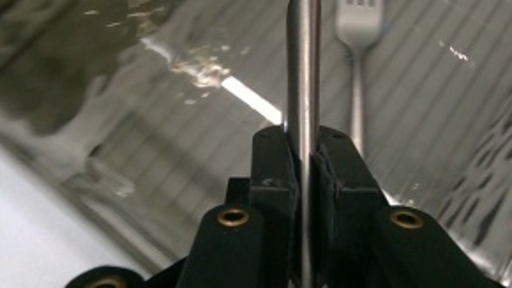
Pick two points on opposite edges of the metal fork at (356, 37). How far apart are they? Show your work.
True size ≈ 2.2 cm
Opposite edges: (338, 36), (378, 39)
Apparent size = √((378 − 338)² + (39 − 36)²) = 40 px
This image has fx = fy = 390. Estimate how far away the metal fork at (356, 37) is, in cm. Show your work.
Depth = focal length × true size ÷ apparent size = 390 × 2.2 ÷ 40 = 21.5 cm
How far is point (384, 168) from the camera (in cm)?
18.4
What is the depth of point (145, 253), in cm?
17.5
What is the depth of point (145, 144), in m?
0.19
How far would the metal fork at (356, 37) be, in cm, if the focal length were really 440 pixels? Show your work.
Depth = focal length × true size ÷ apparent size = 440 × 2.2 ÷ 40 = 24.2 cm
